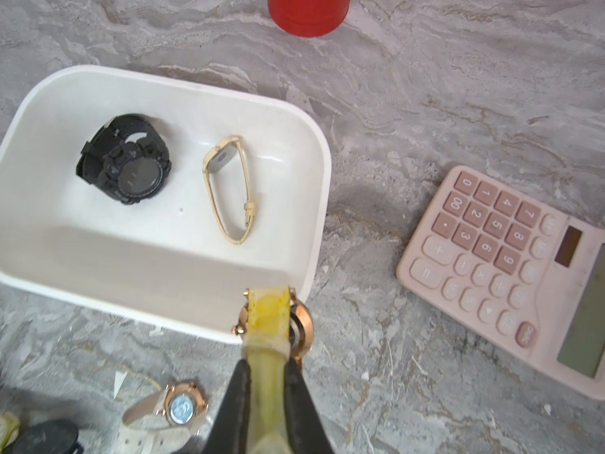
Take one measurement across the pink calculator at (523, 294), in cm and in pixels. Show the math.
Actual size ≈ 12.0 cm
Opposite edges: (498, 346), (563, 213)
Apparent size = √((563 − 498)² + (346 − 213)²) = 148 px
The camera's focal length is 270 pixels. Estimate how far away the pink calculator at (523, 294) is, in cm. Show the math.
Distance = focal length × actual size / apparent size = 270 × 12.0 / 148 = 21.9 cm
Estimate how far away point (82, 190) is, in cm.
26.0
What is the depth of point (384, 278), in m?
0.241
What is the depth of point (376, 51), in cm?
29.2
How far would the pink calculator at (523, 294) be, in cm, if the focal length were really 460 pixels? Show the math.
Distance = focal length × actual size / apparent size = 460 × 12.0 / 148 = 37.3 cm
